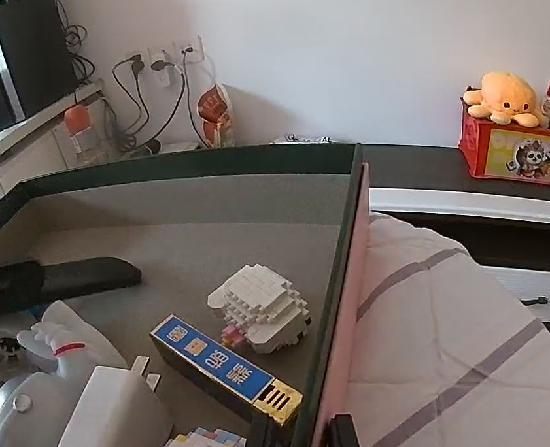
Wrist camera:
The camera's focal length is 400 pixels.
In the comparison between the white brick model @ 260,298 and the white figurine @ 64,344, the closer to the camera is the white figurine.
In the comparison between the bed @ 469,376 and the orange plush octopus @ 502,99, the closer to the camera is the bed.
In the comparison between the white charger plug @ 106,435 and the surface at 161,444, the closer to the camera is the white charger plug @ 106,435.
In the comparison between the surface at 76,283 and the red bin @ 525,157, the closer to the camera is the surface at 76,283.
